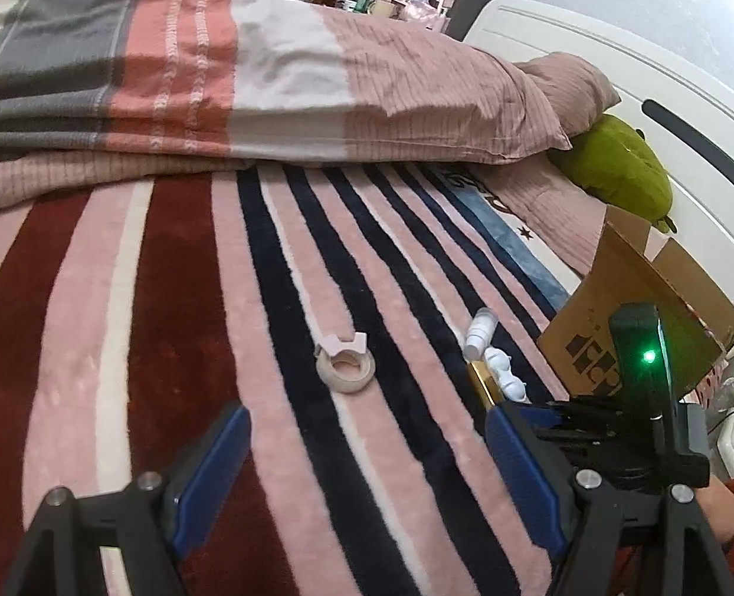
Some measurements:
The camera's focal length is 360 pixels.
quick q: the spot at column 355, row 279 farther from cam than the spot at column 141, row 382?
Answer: Yes
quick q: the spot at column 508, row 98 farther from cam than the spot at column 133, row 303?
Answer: Yes
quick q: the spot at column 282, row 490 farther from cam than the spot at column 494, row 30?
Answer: No
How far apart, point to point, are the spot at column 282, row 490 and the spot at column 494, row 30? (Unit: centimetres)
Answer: Approximately 162.4 centimetres
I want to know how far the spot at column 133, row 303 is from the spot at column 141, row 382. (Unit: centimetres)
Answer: Approximately 7.3 centimetres
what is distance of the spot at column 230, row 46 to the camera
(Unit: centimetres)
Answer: Approximately 36.7 centimetres
